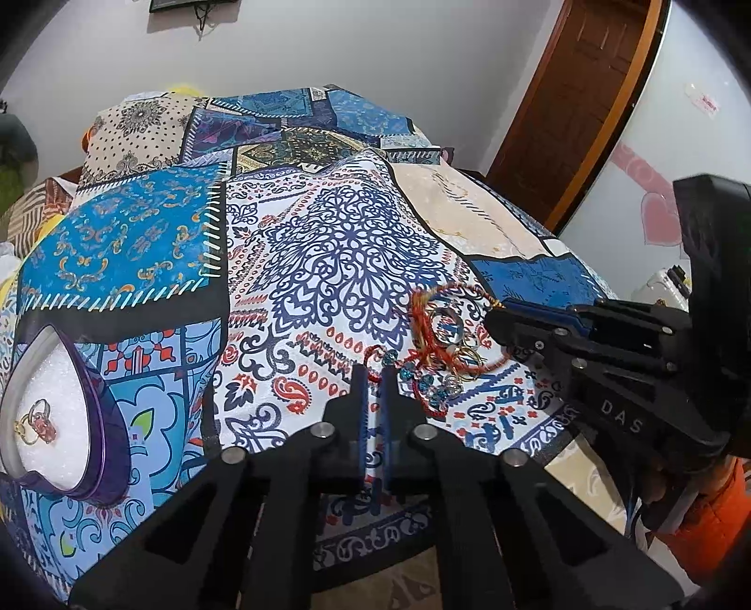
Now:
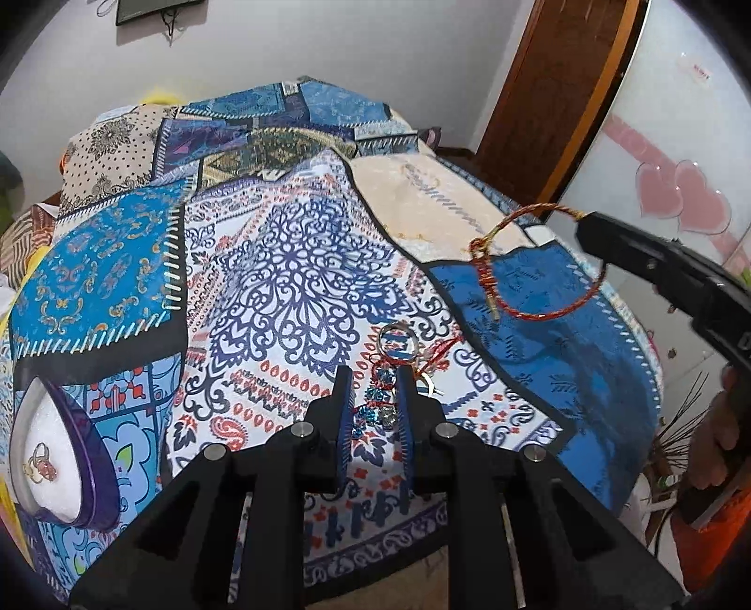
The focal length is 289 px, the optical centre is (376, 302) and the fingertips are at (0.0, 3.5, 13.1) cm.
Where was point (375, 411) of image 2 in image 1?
[438, 380]
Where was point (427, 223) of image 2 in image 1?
[461, 224]
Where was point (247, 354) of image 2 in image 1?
[314, 318]
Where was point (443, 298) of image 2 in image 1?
[484, 286]
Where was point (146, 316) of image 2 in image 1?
[180, 282]
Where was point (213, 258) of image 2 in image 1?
[257, 233]
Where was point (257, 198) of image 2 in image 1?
[301, 184]
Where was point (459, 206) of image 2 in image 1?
[487, 214]
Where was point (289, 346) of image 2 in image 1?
[353, 315]
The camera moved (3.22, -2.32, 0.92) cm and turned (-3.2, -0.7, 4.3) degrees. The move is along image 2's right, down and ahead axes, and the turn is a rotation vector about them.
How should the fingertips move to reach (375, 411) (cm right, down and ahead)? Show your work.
Match in image 1: (438, 380)
Lens distortion: small
With the camera's turn undone = (438, 380) rotated by (3.2, 0.7, -4.3) degrees = (446, 358)
Shift in x = 446 - 375 = 71 px
Pixels from centre = 446 - 376 = 70 px
Depth = (focal length * move right - pixels from centre * move ahead) / shift = (289 * 3.22 - 70 * 0.92) / 71 = (930.58 - 64.4) / 71 = 866.18 / 71 = 12.2 cm
Right of the camera ≈ 0.0 cm
Down from the camera ≈ 4.8 cm
From the fingertips = (right, down, depth) - fingertips = (0.0, 4.8, 12.2) - (0.0, 3.5, 13.1) = (0.0, 1.3, -0.9) cm
Between the fingers? maybe
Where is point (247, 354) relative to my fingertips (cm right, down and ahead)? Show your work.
Match in image 1: (314, 318)
Lens distortion: too large to triangulate
Estimated depth ≈ 12.3 cm
Right of the camera ≈ -6.0 cm
Down from the camera ≈ 2.4 cm
From the fingertips = (right, down, depth) - fingertips = (-6.0, 2.4, 12.3) - (0.0, 3.5, 13.1) = (-6.0, -1.1, -0.8) cm
Between the fingers? no
